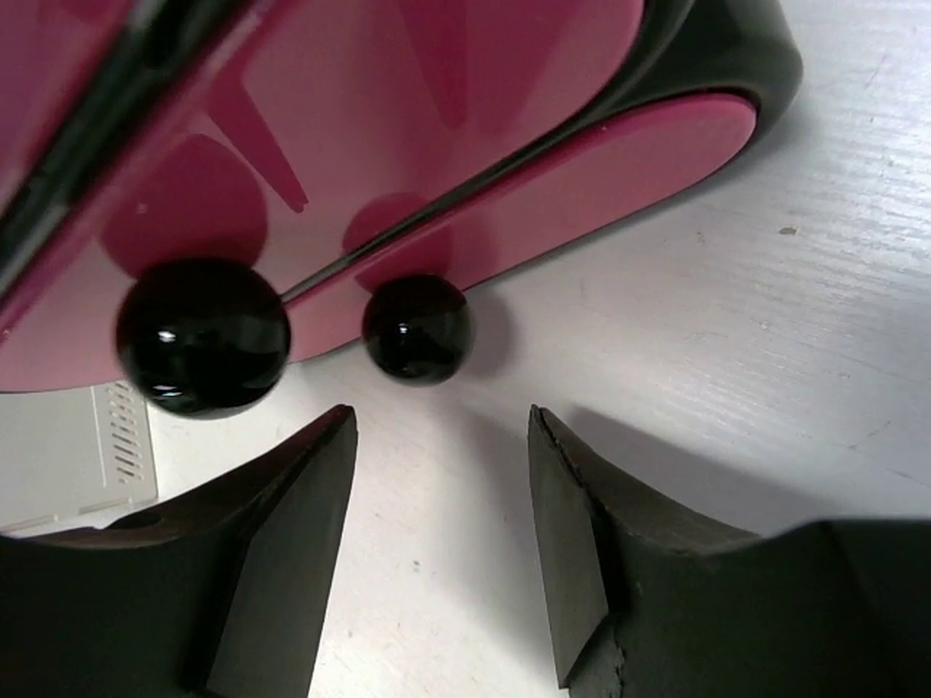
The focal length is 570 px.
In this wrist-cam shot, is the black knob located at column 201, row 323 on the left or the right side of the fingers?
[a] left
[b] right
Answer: [a]
